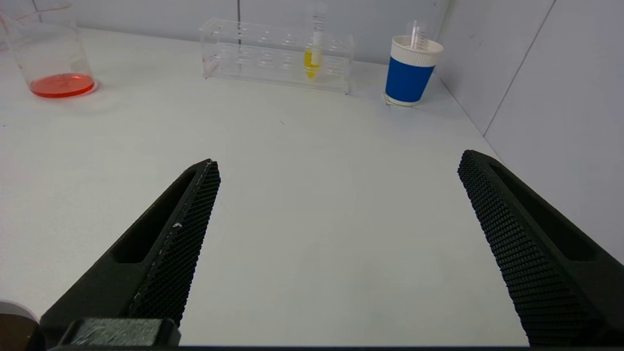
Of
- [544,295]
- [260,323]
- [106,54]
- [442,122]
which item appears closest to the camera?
[544,295]

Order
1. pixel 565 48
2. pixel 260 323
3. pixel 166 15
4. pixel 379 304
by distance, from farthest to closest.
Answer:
pixel 166 15 → pixel 565 48 → pixel 379 304 → pixel 260 323

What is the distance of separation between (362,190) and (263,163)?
112 mm

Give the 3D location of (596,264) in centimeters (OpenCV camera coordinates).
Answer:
(6.7, 2.0, 7.5)

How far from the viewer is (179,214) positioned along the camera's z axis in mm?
94

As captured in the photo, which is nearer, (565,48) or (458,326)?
(458,326)

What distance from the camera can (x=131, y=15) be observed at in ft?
2.050

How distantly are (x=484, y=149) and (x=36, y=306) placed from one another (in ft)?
1.611

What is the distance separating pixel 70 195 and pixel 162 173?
0.256ft

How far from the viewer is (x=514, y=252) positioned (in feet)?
0.296

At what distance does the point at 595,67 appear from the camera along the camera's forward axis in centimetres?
29.2

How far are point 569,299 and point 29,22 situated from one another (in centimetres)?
51.2

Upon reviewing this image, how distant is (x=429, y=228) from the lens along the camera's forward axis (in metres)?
0.304

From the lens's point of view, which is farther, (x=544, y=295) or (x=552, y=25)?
(x=552, y=25)

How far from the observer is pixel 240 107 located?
44.5cm

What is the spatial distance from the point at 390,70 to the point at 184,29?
16.99 inches

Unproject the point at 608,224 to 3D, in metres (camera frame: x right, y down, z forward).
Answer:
(0.248, 0.038, 0.266)

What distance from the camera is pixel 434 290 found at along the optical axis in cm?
25.0

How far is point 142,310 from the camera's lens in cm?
6.9

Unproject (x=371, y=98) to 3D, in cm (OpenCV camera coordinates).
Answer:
(9.3, -13.2, 52.1)

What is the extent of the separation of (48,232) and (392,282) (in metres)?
0.276

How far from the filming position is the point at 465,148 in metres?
0.432

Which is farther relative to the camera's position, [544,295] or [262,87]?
[262,87]
